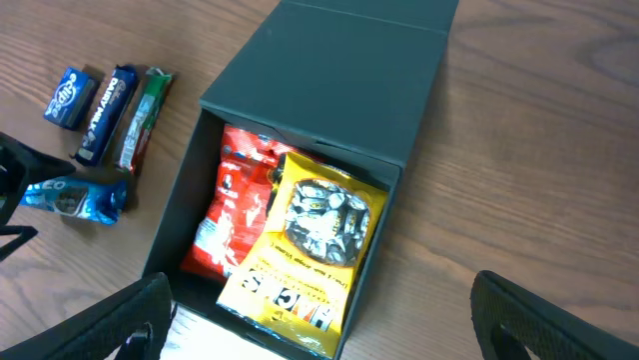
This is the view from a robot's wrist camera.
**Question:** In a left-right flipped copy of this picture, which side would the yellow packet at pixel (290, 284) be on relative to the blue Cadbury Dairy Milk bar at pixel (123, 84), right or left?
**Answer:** left

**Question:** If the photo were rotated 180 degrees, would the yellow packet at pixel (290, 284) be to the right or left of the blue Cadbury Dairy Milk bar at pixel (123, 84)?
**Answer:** left

